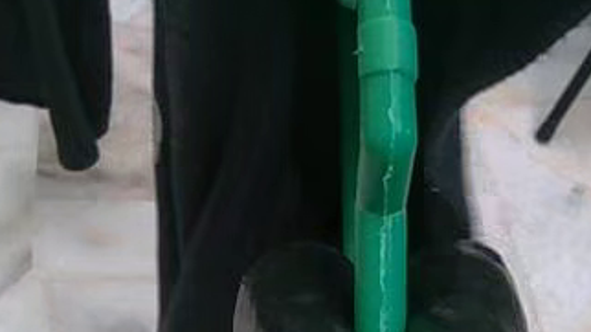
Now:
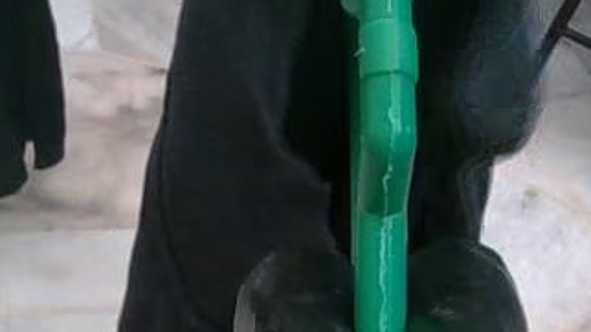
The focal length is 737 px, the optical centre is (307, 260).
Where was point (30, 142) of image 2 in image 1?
[79, 111]
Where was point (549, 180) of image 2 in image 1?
out of view
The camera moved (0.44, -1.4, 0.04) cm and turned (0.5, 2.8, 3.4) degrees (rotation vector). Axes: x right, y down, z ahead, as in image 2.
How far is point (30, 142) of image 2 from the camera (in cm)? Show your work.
In image 1: (79, 111)
Lens distortion: small
Corrected for the turn = (79, 111) rotated by (-0.5, -2.8, -3.4) degrees = (31, 130)
Shift in y = 130 - 142 = -12 px
Pixels from centre = 130 - 260 = -130 px
Depth = (focal length * move down - pixels from centre * move ahead) / shift = (737 * (-1.4) - (-130) * 0.04) / (-12) = (-1031.8 - (-5.2)) / (-12) = -1026.6 / (-12) = 85.5 cm
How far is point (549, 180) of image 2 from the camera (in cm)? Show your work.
In image 1: out of view, so can't triangulate
Estimated depth ≈ 104.3 cm
